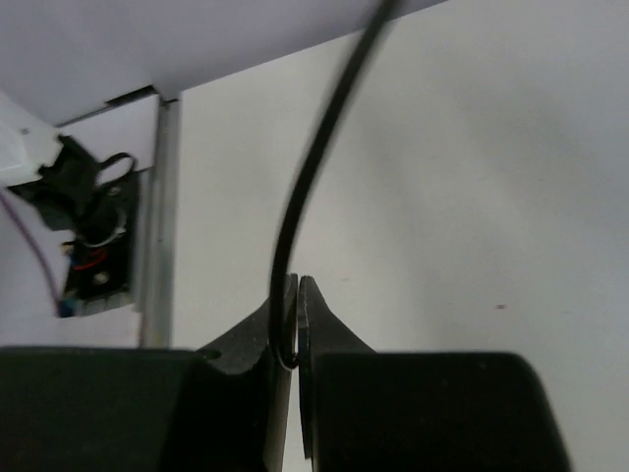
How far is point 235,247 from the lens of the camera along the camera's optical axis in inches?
18.34

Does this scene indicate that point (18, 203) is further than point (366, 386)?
Yes

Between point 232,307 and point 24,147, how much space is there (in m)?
0.260

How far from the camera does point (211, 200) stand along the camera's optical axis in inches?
20.28

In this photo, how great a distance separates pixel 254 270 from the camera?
1.451 feet

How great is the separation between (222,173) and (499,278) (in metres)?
0.373

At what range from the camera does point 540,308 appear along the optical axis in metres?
0.346

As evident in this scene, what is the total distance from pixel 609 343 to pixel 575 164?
19.3cm

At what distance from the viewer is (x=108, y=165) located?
578 millimetres

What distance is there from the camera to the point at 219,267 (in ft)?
1.498

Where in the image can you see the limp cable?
(315, 147)

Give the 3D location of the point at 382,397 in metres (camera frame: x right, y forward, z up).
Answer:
(0.006, 0.032, -0.013)

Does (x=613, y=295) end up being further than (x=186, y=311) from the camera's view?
No

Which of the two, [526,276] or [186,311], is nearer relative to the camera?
[526,276]

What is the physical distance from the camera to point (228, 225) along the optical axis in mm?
486

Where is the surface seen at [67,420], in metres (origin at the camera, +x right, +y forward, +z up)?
(-0.020, 0.031, -0.014)

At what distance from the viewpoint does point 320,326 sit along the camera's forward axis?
0.094m

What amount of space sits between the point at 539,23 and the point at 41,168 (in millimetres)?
652
